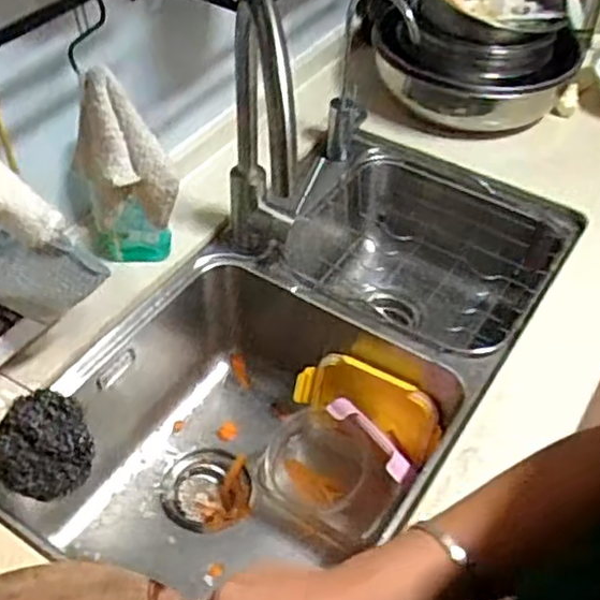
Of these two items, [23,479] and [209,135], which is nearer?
[23,479]

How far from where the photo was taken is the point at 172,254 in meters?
0.893

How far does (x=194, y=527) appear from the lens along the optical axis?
0.878 metres

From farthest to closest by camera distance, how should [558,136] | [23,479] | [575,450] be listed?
[558,136], [23,479], [575,450]

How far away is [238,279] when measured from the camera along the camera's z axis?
0.953m

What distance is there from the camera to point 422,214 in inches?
41.31

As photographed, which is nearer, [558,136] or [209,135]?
[209,135]

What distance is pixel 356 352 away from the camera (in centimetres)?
90.9

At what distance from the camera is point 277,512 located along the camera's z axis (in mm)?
867

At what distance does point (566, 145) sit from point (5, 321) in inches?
31.11

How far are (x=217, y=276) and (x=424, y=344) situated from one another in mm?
281

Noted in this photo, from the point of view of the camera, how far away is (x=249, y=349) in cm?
102.2

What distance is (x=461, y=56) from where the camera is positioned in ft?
3.256

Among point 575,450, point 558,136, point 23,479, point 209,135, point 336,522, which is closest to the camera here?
point 575,450

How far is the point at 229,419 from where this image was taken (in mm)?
962

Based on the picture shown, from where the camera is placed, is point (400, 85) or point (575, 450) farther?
point (400, 85)

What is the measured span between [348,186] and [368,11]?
304 millimetres

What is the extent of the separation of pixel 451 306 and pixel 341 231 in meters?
0.187

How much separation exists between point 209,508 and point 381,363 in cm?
28.6

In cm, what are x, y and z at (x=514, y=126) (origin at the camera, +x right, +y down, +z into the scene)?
(29.9, -24.2, 103.8)

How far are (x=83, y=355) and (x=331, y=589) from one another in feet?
1.486

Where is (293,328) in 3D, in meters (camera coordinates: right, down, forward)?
(-0.009, 0.040, 1.019)

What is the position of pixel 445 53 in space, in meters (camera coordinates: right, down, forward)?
(0.196, -0.331, 0.999)
